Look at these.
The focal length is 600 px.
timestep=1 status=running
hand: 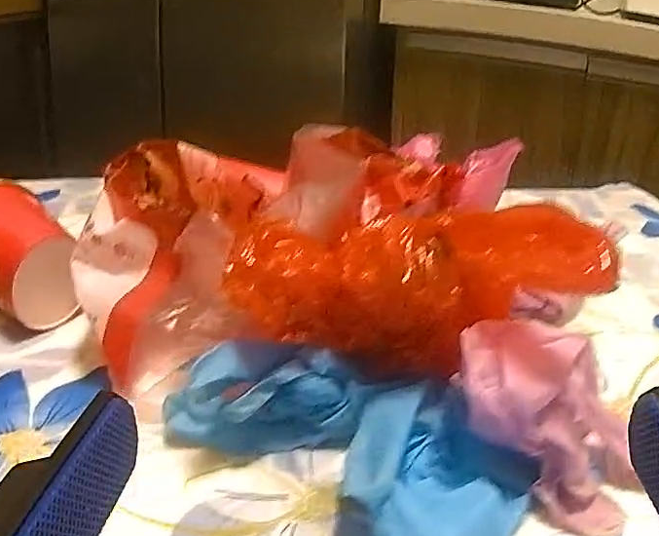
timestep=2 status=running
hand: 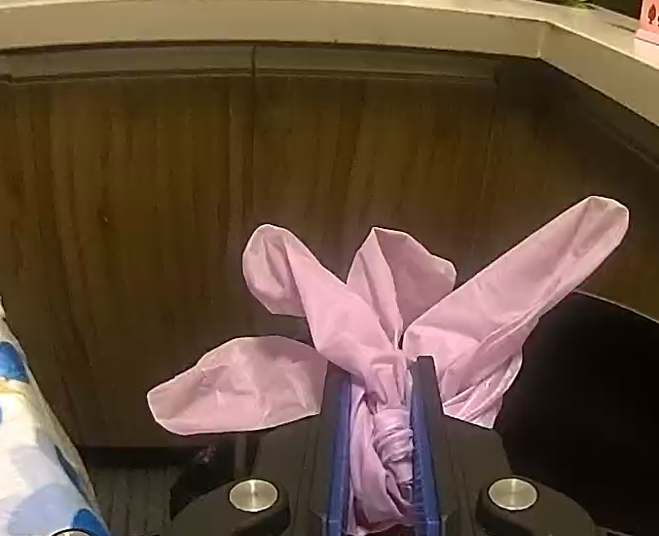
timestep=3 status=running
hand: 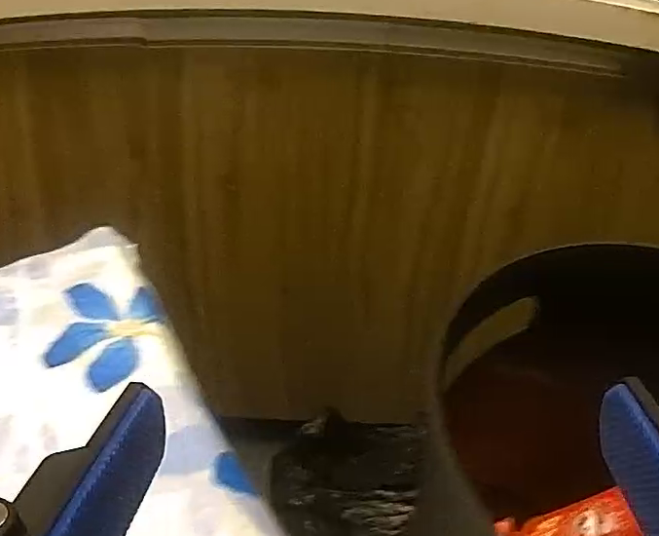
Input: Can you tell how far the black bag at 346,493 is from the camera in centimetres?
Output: 81
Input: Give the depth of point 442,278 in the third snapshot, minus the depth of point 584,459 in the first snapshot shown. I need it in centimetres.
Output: 62
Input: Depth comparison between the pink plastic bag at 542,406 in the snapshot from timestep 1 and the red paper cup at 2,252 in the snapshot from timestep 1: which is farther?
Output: red paper cup
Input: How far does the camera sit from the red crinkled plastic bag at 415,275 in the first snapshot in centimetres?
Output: 21
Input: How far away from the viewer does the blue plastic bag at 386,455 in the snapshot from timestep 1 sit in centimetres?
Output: 19
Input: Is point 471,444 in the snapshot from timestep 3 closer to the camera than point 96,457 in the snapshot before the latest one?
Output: Yes.
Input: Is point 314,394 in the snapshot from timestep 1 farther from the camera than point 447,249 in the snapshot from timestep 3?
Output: No.
